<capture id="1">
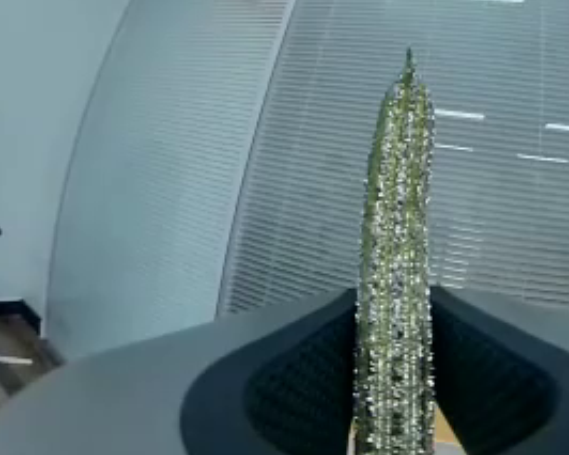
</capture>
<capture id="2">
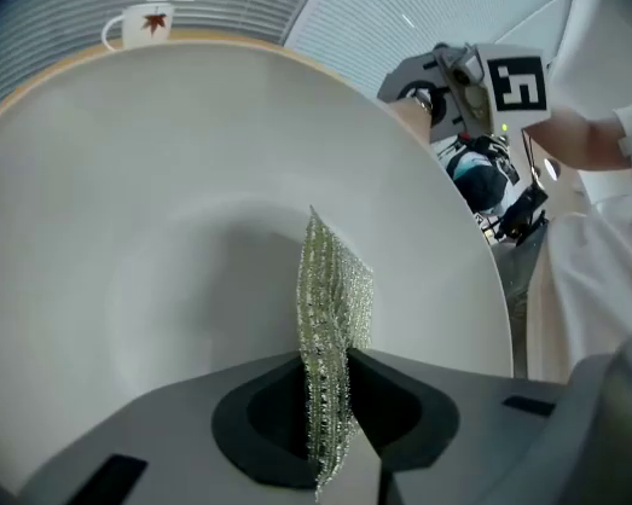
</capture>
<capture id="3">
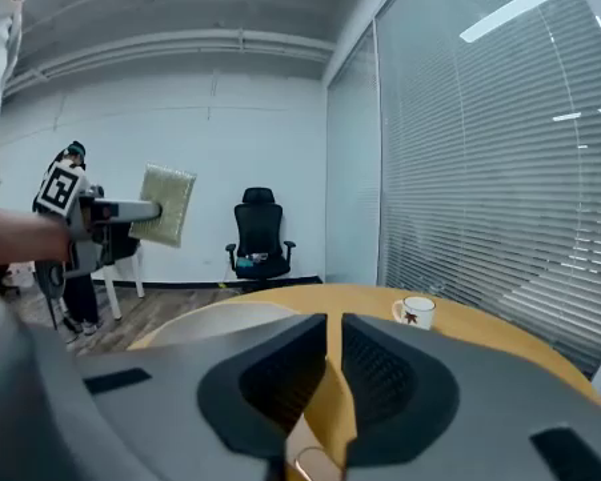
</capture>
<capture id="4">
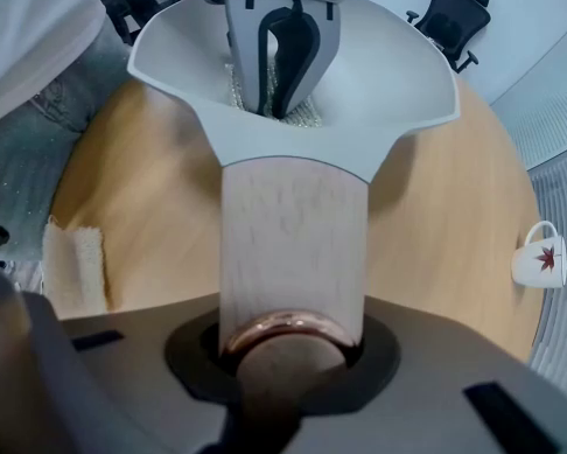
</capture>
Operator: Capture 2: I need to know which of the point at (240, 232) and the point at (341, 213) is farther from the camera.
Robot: point at (341, 213)
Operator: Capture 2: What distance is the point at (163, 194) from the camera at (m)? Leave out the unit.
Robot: 0.082
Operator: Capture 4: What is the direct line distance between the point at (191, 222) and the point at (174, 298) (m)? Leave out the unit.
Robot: 0.073
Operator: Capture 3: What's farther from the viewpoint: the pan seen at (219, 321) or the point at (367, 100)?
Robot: point at (367, 100)
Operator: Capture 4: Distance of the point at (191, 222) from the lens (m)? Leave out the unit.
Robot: 0.153
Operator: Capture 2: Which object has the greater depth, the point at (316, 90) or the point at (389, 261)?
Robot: point at (389, 261)
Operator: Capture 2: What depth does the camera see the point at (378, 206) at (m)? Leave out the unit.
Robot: 0.140
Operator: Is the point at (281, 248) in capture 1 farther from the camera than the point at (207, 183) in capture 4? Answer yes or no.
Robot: yes
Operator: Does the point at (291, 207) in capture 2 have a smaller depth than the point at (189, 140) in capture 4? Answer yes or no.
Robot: yes
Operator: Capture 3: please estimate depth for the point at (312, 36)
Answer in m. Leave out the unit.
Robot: 1.760
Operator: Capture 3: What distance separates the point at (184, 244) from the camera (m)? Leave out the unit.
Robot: 2.279
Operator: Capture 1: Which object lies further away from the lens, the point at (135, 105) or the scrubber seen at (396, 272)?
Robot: point at (135, 105)
